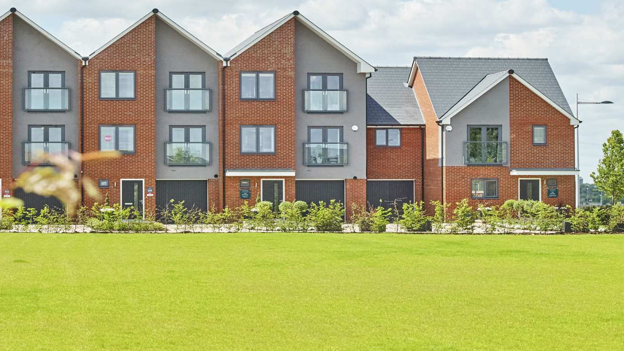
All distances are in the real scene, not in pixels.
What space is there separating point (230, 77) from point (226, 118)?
189cm

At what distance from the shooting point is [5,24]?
3784 centimetres

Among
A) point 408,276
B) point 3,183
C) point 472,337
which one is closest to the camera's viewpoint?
point 472,337

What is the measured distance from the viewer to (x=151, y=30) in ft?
126

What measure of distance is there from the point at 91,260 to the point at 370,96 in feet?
83.9

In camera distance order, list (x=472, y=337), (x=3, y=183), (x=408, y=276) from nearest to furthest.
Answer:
(x=472, y=337) → (x=408, y=276) → (x=3, y=183)

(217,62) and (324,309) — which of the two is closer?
(324,309)

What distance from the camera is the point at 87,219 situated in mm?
34760

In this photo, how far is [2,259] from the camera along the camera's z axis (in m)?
20.8

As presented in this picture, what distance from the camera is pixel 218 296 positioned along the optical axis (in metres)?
15.0

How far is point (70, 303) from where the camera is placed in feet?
45.4

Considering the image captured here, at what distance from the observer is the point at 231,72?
39465 mm

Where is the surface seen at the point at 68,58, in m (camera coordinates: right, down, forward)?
(-10.92, -5.25, 38.81)

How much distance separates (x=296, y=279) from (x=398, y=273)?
2599 mm

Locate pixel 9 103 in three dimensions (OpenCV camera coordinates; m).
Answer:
(-13.27, -3.17, 37.94)

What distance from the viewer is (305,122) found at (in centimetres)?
4049

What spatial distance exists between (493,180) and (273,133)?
10689 millimetres

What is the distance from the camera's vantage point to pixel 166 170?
130ft

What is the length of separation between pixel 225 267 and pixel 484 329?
27.5 ft

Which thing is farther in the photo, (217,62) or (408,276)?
(217,62)

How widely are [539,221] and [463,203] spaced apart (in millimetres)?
3128

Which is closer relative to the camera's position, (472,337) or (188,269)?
(472,337)

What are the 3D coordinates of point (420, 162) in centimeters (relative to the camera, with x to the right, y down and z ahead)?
(534, -63, 4347)
